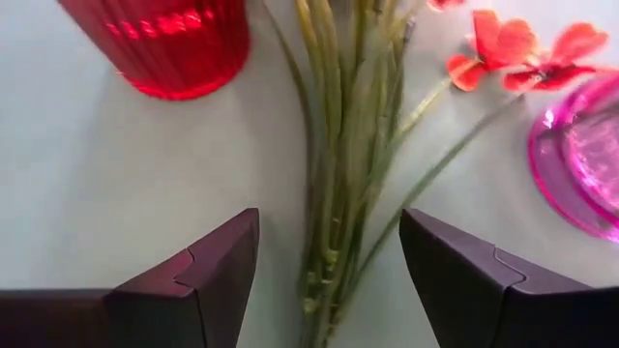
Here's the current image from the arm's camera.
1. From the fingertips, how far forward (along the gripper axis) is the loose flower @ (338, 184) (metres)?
Roughly 0.010 metres ahead of the tips.
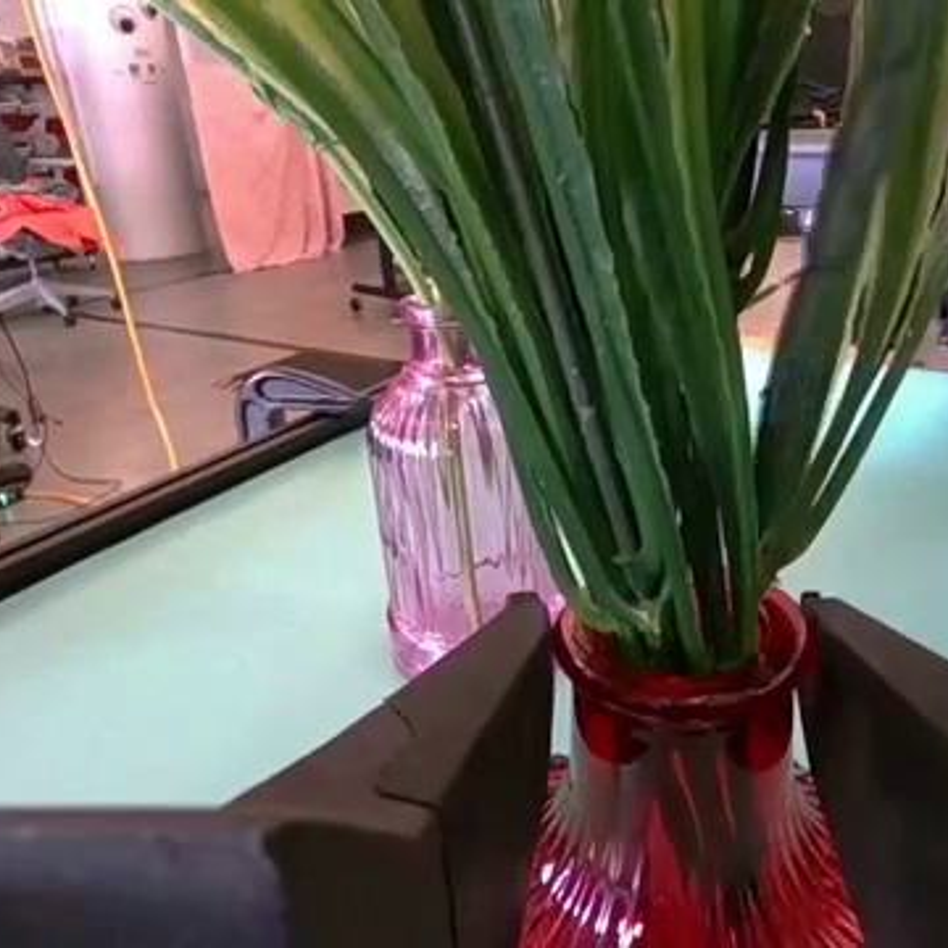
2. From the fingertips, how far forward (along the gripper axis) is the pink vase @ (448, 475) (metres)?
Roughly 0.145 metres ahead of the tips.
